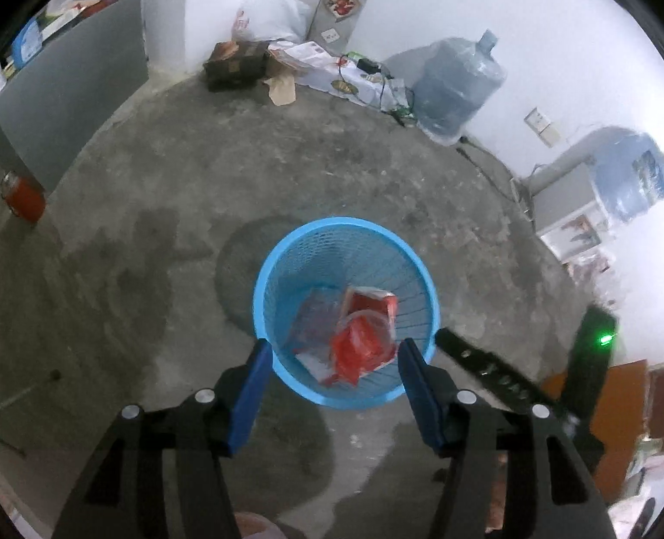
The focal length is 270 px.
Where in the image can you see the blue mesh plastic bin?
(263,301)

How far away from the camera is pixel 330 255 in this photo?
1.394ft

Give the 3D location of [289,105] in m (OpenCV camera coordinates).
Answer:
(-0.130, -0.503, 0.700)

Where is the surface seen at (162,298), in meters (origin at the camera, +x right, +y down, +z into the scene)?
(-0.337, 0.054, 0.452)

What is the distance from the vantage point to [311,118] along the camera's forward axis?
0.702 m

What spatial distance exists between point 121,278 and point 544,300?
130.9 centimetres

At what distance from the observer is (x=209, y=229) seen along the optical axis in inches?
20.59

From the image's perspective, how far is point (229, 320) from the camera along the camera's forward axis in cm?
48.4

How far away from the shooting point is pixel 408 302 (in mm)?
402

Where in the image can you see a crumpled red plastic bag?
(361, 348)

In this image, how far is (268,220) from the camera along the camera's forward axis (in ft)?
1.855

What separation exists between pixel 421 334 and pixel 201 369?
1.310 feet

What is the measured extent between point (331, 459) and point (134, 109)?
1.110 metres

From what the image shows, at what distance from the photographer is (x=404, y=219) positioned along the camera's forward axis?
0.670m

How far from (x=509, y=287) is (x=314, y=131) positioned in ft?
2.504

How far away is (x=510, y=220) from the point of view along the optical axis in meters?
0.842

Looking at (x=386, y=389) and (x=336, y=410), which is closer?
(x=386, y=389)

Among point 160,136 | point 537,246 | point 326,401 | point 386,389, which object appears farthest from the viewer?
point 537,246

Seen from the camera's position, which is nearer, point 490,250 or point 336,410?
point 336,410
